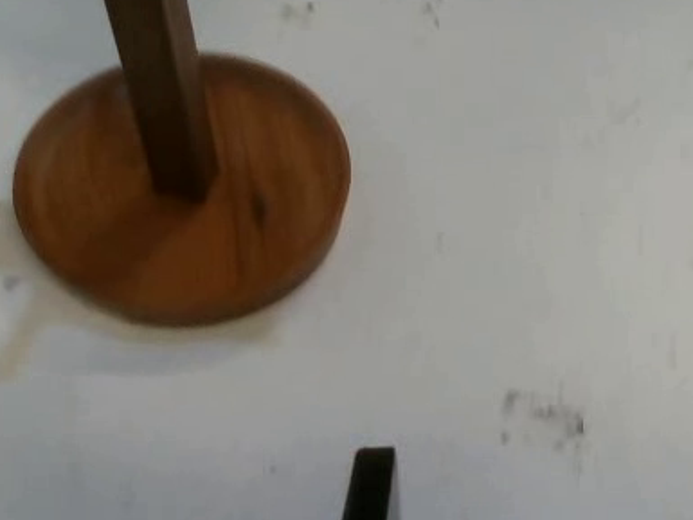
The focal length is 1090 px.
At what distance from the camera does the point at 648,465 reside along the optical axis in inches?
16.47

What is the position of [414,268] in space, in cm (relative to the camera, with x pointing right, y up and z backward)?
(3.0, -0.4, -48.2)

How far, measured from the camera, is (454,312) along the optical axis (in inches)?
18.40

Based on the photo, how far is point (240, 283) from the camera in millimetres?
465

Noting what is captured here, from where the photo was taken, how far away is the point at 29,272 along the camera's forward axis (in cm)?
49.3

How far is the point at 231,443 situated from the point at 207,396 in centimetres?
2.4

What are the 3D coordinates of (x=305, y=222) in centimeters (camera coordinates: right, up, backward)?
(-1.8, 1.7, -48.3)

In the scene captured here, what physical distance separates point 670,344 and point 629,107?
0.140m

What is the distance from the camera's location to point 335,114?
1.780 feet

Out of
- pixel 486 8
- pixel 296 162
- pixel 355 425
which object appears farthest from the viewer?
pixel 486 8

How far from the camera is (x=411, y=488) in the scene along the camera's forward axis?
0.419 m

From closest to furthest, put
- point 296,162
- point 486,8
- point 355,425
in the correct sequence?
point 355,425 < point 296,162 < point 486,8

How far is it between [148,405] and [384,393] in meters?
0.095

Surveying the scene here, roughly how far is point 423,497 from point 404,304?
0.091 meters

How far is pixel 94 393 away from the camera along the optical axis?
453mm

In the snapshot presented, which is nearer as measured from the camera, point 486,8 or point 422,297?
point 422,297

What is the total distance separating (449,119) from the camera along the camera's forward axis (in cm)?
53.6

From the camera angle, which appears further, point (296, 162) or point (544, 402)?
point (296, 162)

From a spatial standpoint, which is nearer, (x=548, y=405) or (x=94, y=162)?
(x=548, y=405)

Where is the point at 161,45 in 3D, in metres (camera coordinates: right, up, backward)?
(-0.069, 0.081, -0.421)

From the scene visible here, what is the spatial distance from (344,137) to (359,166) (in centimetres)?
2.1

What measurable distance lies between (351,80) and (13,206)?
17.5 cm

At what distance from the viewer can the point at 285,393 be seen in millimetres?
448
